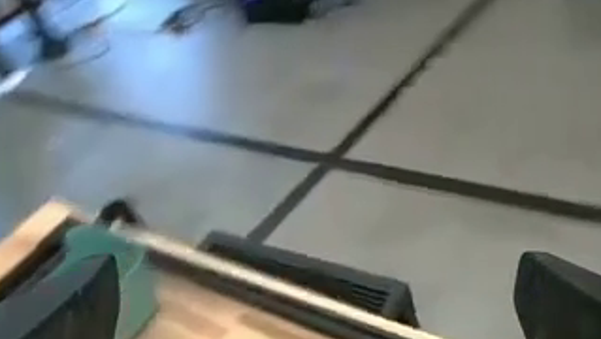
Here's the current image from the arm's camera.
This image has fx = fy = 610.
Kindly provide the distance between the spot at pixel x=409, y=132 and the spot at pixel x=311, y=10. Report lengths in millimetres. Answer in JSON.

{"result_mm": 1418}

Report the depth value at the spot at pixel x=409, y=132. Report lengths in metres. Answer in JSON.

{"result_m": 2.331}

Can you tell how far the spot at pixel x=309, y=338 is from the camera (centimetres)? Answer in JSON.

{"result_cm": 59.9}

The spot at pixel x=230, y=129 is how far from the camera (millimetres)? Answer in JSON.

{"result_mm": 2756}

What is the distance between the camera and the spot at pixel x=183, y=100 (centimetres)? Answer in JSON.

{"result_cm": 311.5}

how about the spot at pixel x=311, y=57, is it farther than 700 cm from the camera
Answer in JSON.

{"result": false}

